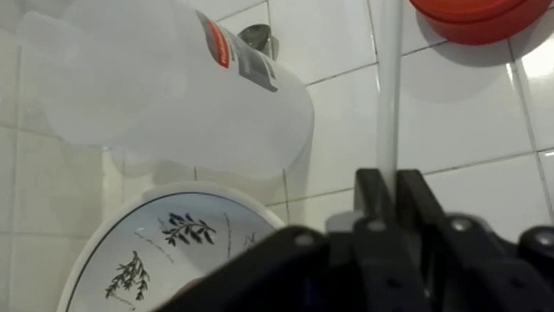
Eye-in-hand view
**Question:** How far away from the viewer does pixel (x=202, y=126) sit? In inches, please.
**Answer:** 15.5

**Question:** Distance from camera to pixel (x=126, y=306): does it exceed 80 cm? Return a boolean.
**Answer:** false

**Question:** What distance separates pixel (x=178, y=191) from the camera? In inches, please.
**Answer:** 19.6

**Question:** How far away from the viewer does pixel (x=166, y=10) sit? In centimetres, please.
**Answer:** 35.3

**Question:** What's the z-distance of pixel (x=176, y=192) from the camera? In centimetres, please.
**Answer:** 50.0

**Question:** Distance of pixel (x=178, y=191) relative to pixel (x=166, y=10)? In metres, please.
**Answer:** 0.198

